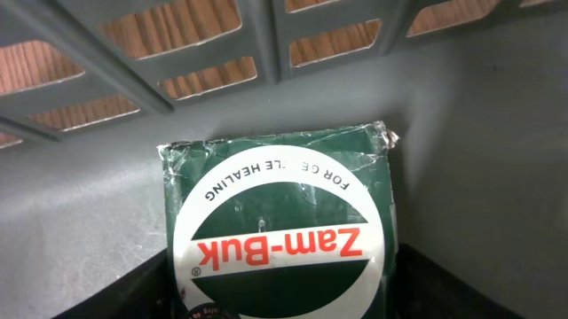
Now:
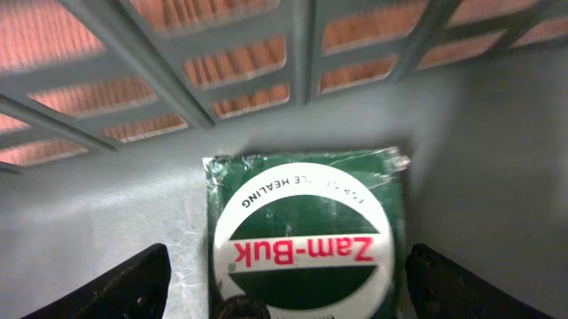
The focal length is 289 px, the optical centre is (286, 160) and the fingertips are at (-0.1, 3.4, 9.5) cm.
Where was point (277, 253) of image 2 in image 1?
[249, 252]
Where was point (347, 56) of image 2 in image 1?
[321, 15]
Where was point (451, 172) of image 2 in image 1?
[452, 154]
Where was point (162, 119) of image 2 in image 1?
[106, 102]
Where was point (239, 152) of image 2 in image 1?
[208, 140]
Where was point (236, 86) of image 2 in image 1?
[184, 56]
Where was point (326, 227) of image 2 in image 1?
[305, 218]
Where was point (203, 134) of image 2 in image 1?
[162, 120]
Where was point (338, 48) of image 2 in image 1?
[309, 7]
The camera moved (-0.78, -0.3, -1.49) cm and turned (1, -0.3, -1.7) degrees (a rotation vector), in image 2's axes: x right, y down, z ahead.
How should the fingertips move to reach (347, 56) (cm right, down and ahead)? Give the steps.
Match in image 1: (321, 15)
Lens distortion: small
With the camera's turn undone = (321, 15) rotated by (-1, 0.3, 1.7) degrees = (326, 22)
Shift in y = 22 - 56 = -34 px
Pixels from centre = 22 - 160 = -138 px
Depth = (focal length · move down - pixels from centre · move ahead) / shift = (289 · (-0.3) - (-138) · (-1.49)) / (-34) = (-86.7 - 205.62) / (-34) = -292.32 / (-34) = 8.6 cm
Right of the camera = (x - centre x) · depth / focal length = (347 - 286) · 8.6 / 289 = 1.8 cm
Down from the camera = (y - centre y) · depth / focal length = (56 - 160) · 8.6 / 289 = -3.1 cm
From the fingertips = (right, down, depth) - fingertips = (1.8, -3.1, 8.6) - (-0.1, 3.4, 9.5) = (1.9, -6.5, -0.9) cm
Between the fingers? no
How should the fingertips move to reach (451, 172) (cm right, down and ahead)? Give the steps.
Match in image 1: (452, 154)
Lens distortion: small
With the camera's turn undone = (452, 154) rotated by (-1, 0.3, 1.7) degrees = (454, 164)
Shift in y = 164 - 172 = -8 px, too small to triangulate
Depth by eye ≈ 11.3 cm
Right of the camera = (x - centre x) · depth / focal length = (451 - 286) · 11.3 / 289 = 6.5 cm
Down from the camera = (y - centre y) · depth / focal length = (172 - 160) · 11.3 / 289 = 0.5 cm
From the fingertips = (right, down, depth) - fingertips = (6.5, 0.5, 11.3) - (-0.1, 3.4, 9.5) = (6.6, -2.9, 1.8) cm
Between the fingers? no
